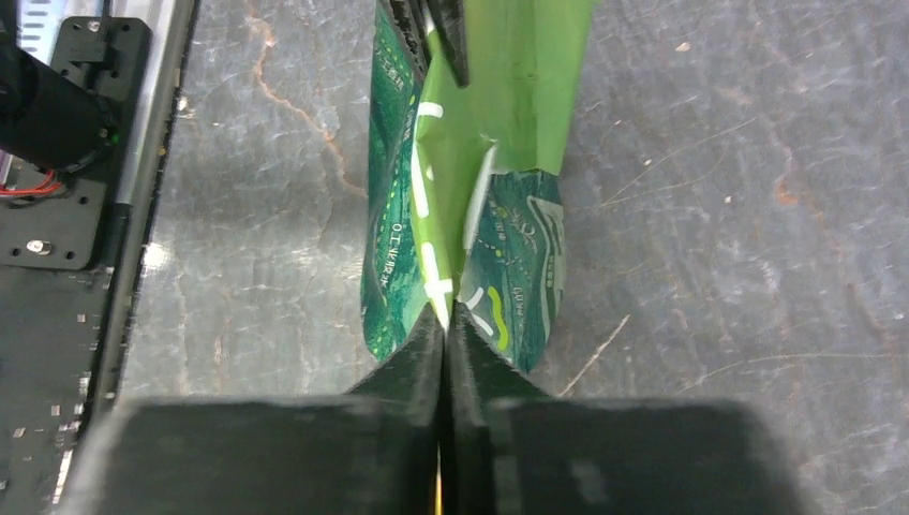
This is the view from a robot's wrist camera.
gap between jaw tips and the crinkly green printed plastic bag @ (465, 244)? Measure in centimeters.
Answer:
2.5 cm
